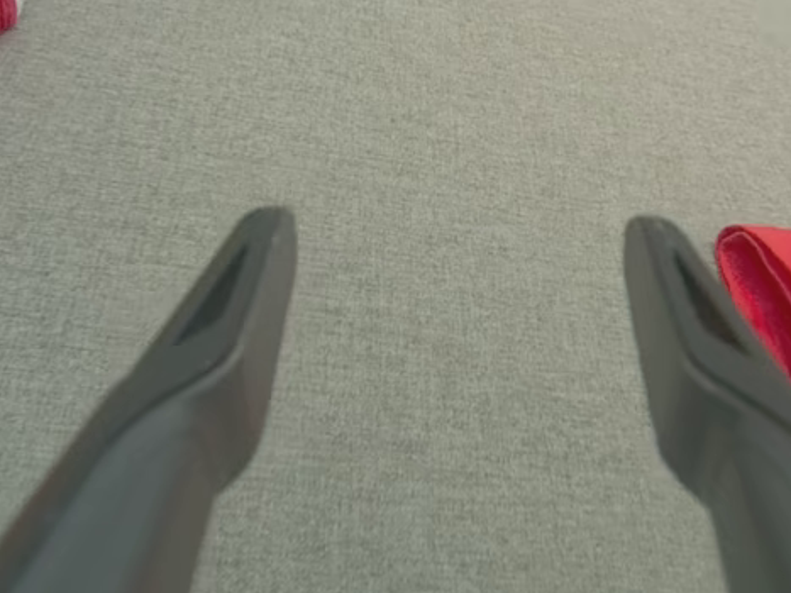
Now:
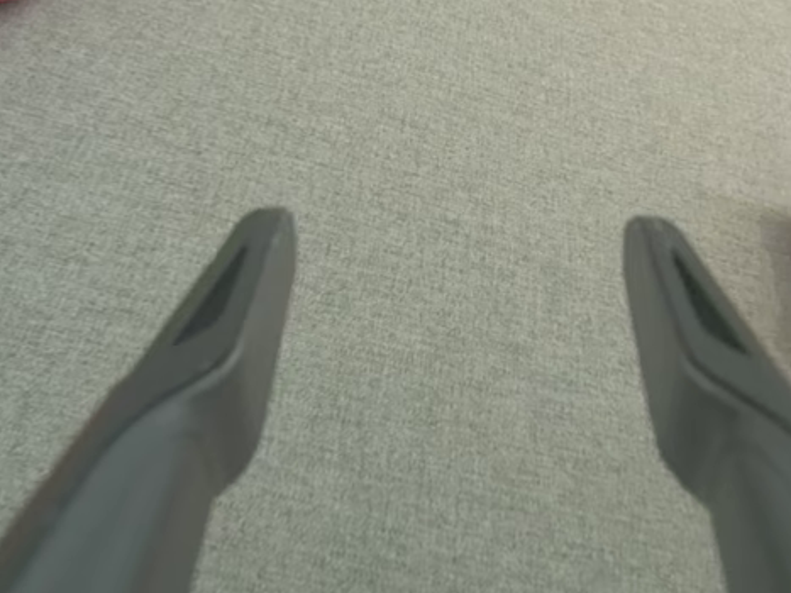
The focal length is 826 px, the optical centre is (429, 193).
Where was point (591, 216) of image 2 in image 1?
[487, 279]
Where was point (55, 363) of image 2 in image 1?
out of view
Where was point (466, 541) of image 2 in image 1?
out of view
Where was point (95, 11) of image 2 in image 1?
out of view
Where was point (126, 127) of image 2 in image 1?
out of view
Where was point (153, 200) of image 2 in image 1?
out of view
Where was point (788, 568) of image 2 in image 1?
on the gripper
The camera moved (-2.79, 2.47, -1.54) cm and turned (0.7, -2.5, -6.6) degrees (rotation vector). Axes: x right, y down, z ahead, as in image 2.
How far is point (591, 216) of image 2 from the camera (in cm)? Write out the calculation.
In image 1: (487, 279)
Lens distortion: small
With the camera's turn undone = (487, 279) rotated by (-0.7, 2.5, 6.6) degrees = (512, 298)
Shift in y = 298 − 216 = 82 px
Pixels from centre = 298 − 193 = 105 px
Depth = (focal length × move down − pixels from centre × move ahead) / shift = (826 × 2.47 − 105 × (-1.54)) / 82 = (2040.22 − (-161.7)) / 82 = 2201.92 / 82 = 26.9 cm
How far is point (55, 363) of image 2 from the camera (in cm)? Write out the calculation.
In image 1: out of view, so can't triangulate
Depth by eye ≈ 19.1 cm
